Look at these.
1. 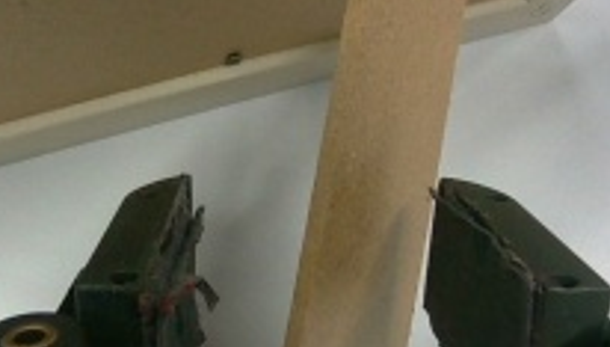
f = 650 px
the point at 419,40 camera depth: 91 millimetres
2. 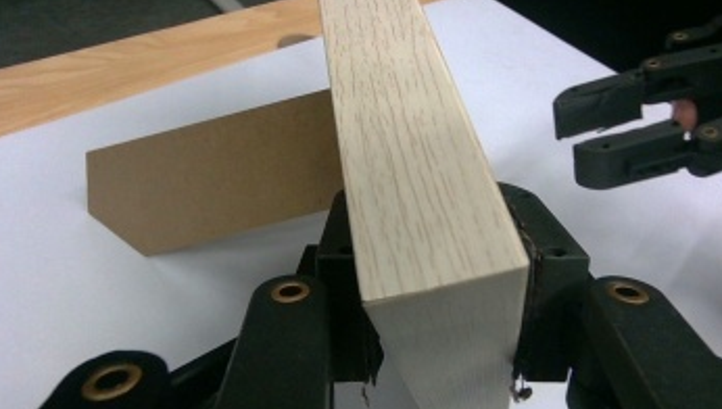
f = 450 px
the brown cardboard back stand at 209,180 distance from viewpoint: 237 millimetres
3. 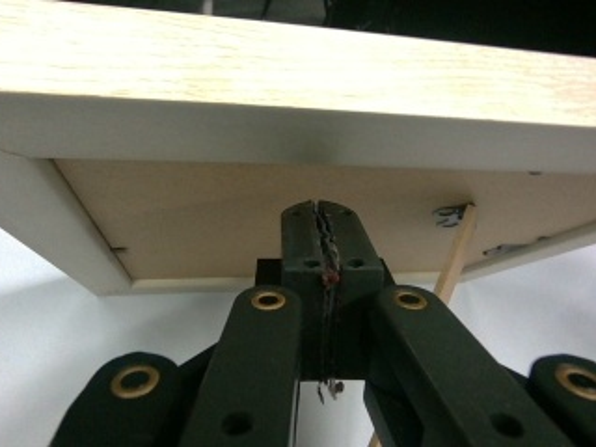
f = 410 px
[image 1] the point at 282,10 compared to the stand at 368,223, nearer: the stand at 368,223
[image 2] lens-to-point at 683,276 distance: 305 millimetres
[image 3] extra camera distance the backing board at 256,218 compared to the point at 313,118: 69 millimetres
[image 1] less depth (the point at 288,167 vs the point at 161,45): the point at 161,45
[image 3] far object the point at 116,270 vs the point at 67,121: the point at 116,270
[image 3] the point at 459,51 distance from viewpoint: 93 millimetres
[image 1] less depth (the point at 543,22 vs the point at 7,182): the point at 7,182
